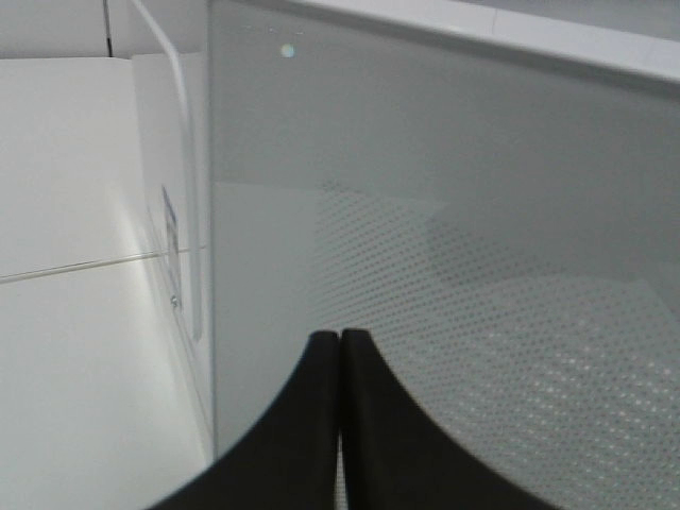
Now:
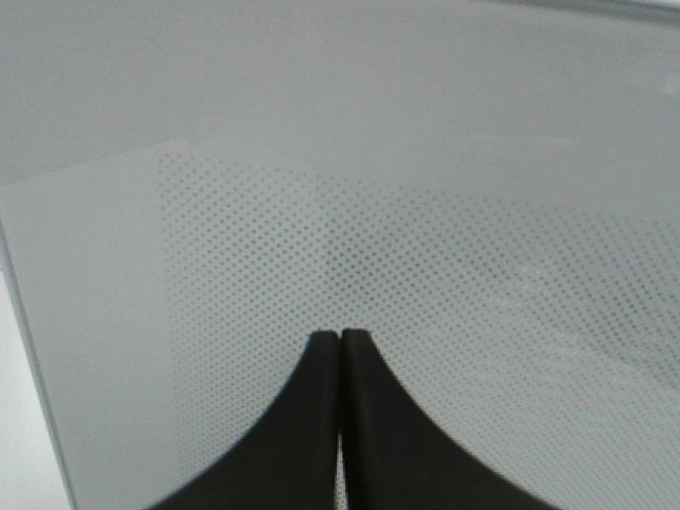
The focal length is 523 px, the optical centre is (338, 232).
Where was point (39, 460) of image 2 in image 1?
[174, 419]
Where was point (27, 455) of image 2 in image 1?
[162, 415]
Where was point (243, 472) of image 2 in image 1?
on the gripper
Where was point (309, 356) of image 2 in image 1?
on the gripper
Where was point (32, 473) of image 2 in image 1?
[169, 430]
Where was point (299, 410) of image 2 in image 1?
on the gripper
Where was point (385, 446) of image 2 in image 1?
on the gripper
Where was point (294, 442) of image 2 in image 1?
on the gripper
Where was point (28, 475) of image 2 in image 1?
[165, 431]
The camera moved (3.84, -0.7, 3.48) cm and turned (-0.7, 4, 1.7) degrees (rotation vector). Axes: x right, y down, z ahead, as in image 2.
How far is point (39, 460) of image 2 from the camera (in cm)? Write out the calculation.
In image 1: (174, 419)
Lens distortion: small
Corrected for the turn = (174, 419) rotated by (0.7, -4, -1.7) degrees = (139, 422)
Parallax in x = 139 - 39 = 100 px
Pixels from centre = 139 - 338 = -199 px
Depth = (focal length * move right - pixels from centre * move ahead) / parallax = (523 * 3.84 - (-199) * 3.48) / 100 = (2008.32 - (-692.52)) / 100 = 2700.84 / 100 = 27.0 cm
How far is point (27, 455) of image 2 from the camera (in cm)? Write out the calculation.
In image 1: (162, 415)
Lens distortion: small
Corrected for the turn = (162, 415) rotated by (0.7, -4, -1.7) degrees = (127, 418)
Parallax in x = 127 - 27 = 100 px
Pixels from centre = 127 - 338 = -211 px
Depth = (focal length * move right - pixels from centre * move ahead) / parallax = (523 * 3.84 - (-211) * 3.48) / 100 = (2008.32 - (-734.28)) / 100 = 2742.6 / 100 = 27.4 cm
